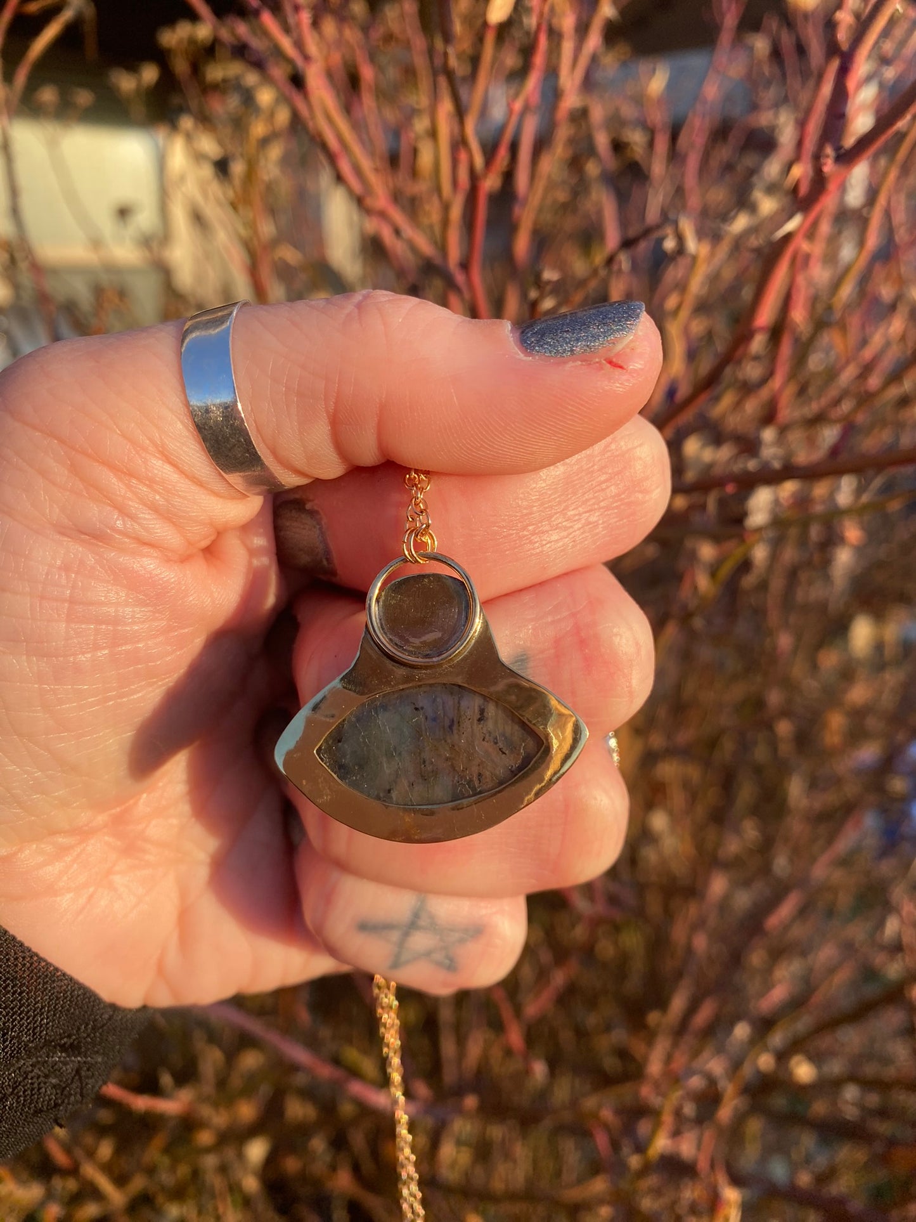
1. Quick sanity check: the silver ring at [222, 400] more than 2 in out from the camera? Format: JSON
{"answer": true}
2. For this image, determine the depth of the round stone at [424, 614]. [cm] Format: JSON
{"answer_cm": 12.7}
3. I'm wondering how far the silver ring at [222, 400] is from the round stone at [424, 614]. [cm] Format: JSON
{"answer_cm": 3.3}
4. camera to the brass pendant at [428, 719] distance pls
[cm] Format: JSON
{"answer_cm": 12.8}
